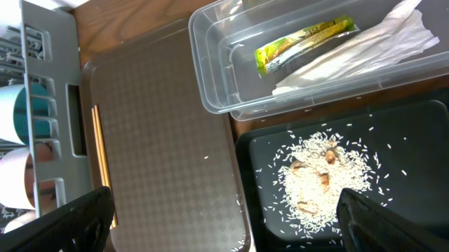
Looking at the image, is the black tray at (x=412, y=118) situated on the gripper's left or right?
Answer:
Right
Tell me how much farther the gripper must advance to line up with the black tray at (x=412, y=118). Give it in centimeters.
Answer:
18.6 centimeters
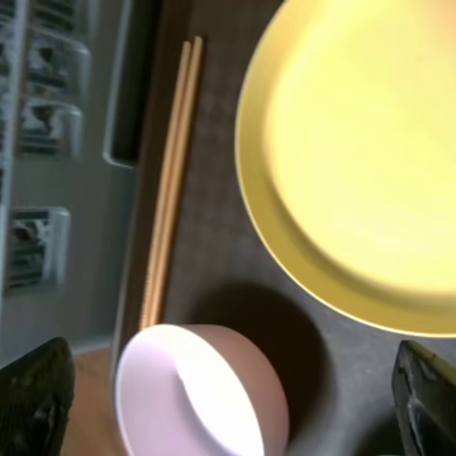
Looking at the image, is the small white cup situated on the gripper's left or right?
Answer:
Left
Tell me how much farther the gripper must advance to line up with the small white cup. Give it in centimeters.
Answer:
13.8 centimeters
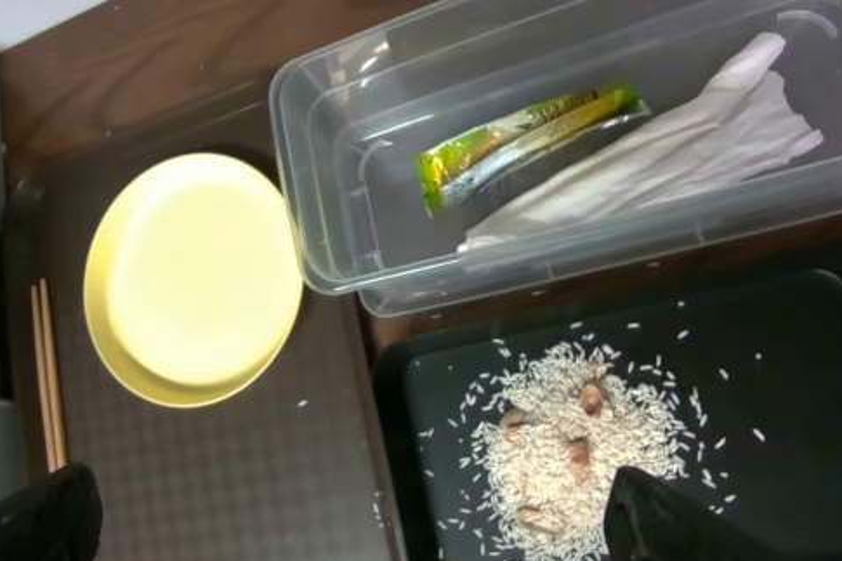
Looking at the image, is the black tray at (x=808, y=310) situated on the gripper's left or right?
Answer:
Right
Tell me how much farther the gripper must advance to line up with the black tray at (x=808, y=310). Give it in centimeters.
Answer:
20.2 centimeters
